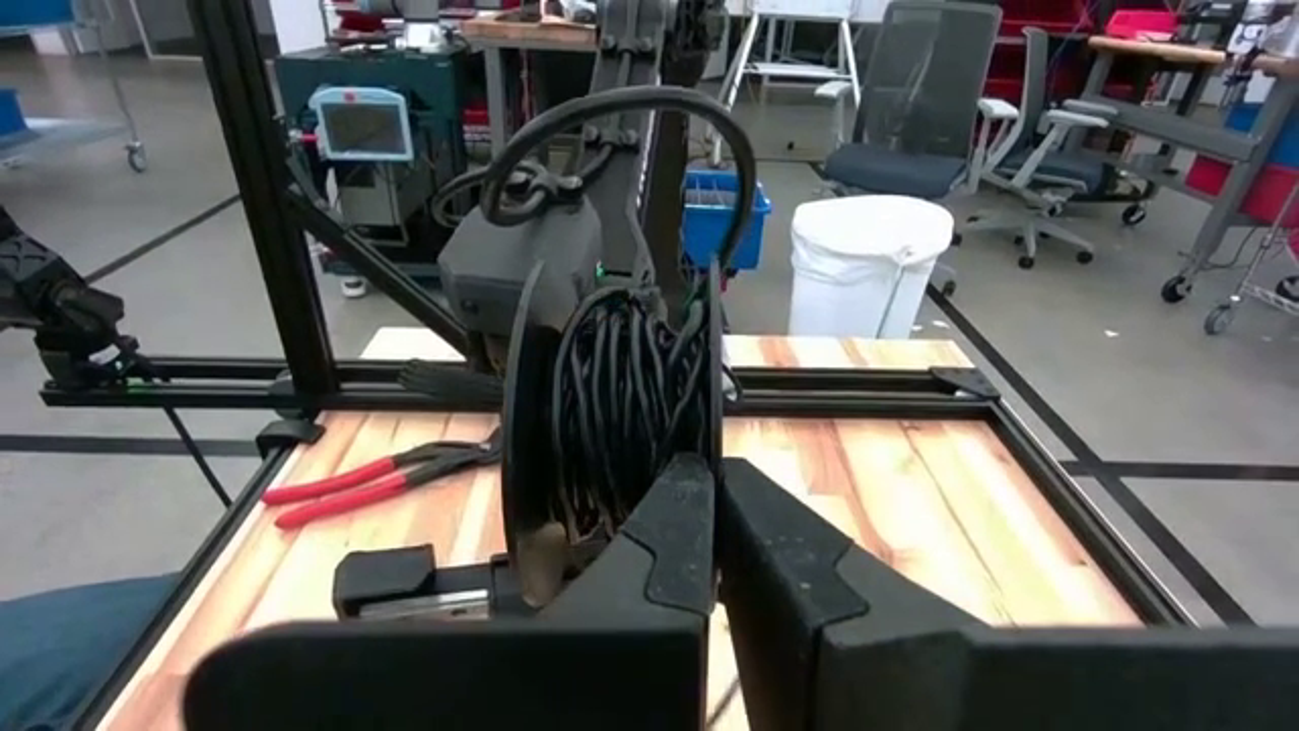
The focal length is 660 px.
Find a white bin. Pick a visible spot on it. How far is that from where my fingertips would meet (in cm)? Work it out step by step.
Where the fingertips would meet: pixel (716, 481), depth: about 10.9 cm
White bin: pixel (873, 240), depth: about 172.8 cm
Ahead = object depth - fingertip depth = 172.8 - 10.9 = 161.9 cm
Right of the fingertips: about 57.2 cm
Down from the fingertips: about -35.7 cm
Distance = sqrt(ahead^2 + right^2 + down^2) = sqrt(161.9^2 + 57.2^2 + (-35.7)^2) = 175.4 cm
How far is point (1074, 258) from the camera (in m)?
3.364
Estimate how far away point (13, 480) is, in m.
1.665
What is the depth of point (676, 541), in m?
0.073
